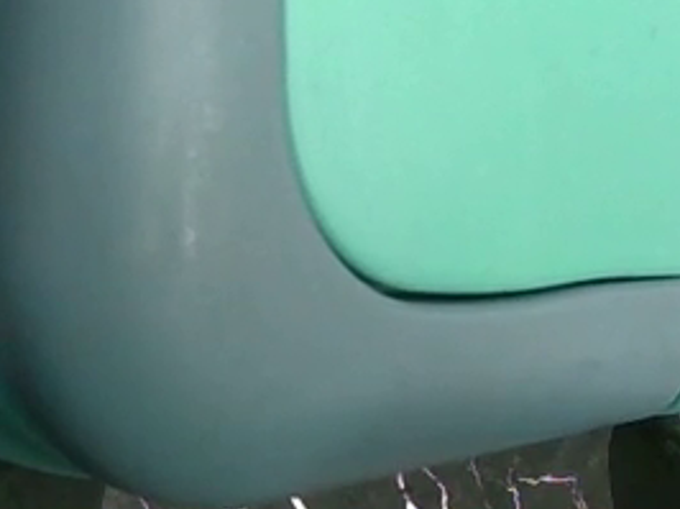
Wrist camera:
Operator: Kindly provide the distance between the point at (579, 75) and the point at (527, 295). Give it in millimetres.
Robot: 19 mm
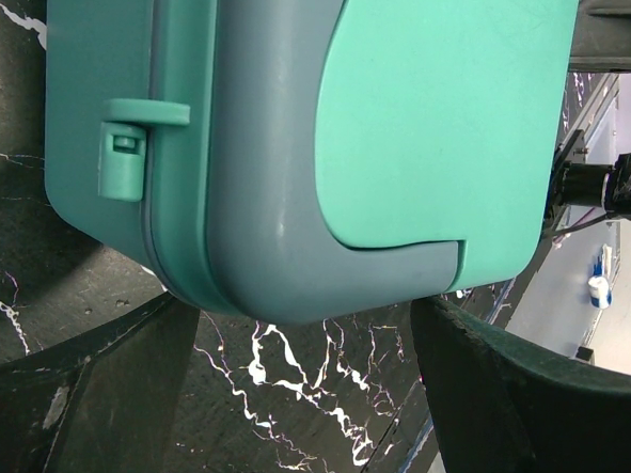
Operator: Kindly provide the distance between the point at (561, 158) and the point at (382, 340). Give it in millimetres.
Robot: 446 mm
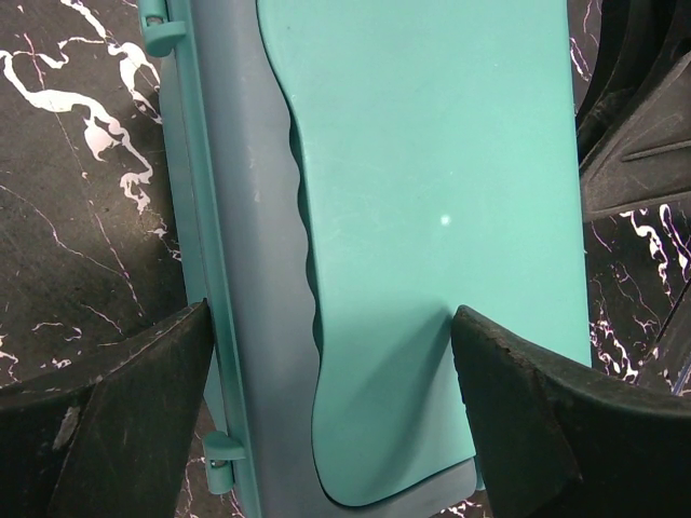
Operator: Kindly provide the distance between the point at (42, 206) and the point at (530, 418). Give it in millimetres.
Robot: 247 mm
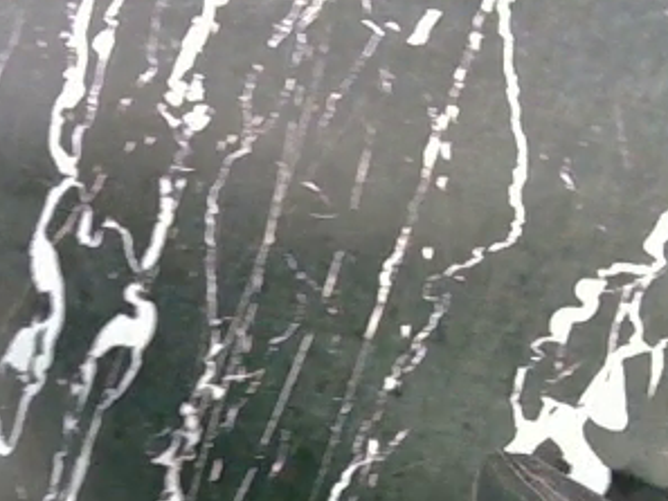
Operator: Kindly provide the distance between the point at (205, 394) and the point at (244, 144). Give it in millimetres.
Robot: 65 mm
